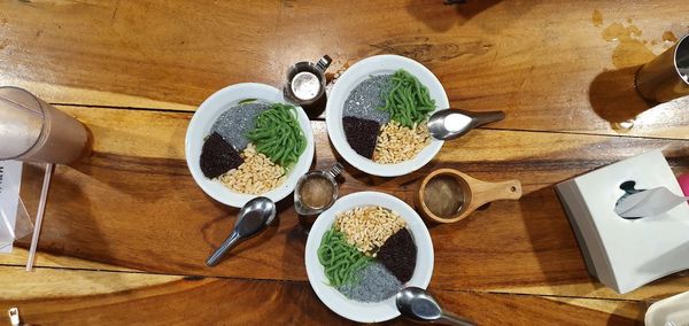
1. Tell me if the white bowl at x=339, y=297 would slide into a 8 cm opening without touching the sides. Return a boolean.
false
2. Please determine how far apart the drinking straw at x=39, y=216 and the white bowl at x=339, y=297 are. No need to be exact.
43 cm
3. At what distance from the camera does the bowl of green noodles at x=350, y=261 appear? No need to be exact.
79 cm
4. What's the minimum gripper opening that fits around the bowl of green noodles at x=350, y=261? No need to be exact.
17 cm
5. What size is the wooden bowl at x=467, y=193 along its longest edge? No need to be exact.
14 cm
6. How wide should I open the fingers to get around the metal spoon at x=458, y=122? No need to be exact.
3 cm
